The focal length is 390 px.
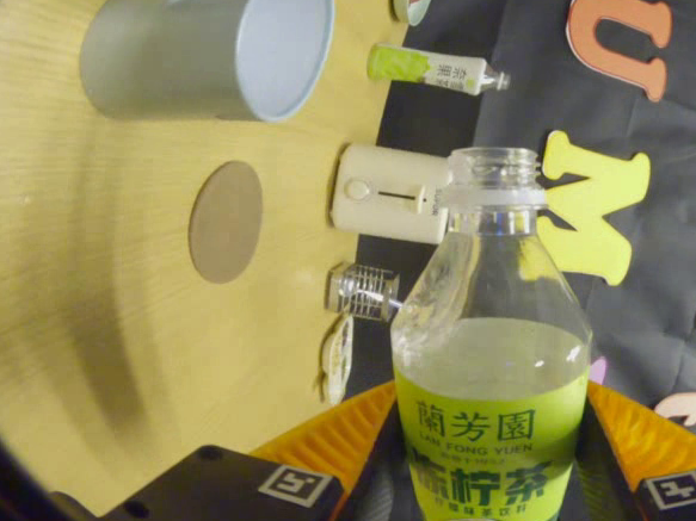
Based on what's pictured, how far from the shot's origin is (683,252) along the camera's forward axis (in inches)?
27.72

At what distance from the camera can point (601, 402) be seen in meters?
0.102

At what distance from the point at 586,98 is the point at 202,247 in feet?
2.659

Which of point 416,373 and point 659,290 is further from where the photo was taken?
point 659,290

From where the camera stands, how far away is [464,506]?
103mm

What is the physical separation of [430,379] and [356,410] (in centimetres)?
4.0

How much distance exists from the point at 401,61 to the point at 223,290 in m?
0.428

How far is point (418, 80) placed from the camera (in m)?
0.510

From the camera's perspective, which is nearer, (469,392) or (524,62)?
(469,392)

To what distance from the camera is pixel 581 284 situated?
0.787m

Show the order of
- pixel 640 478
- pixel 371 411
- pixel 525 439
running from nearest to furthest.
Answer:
pixel 640 478
pixel 525 439
pixel 371 411

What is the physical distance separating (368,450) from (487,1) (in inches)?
35.58

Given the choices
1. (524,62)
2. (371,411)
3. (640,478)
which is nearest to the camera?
(640,478)

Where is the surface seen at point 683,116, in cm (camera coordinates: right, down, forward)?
(77.1, -40.7, 59.5)

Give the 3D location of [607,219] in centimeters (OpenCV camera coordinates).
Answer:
(58.5, -10.3, 73.1)

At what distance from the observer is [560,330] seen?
0.094 m

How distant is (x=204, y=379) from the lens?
13.95 inches

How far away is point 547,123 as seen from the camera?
689mm

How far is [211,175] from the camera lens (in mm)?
311

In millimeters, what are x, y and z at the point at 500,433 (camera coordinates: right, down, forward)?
(38, 58, 93)

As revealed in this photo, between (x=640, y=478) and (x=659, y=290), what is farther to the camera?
(x=659, y=290)

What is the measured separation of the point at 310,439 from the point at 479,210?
0.319 feet

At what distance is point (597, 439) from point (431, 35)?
0.845 metres
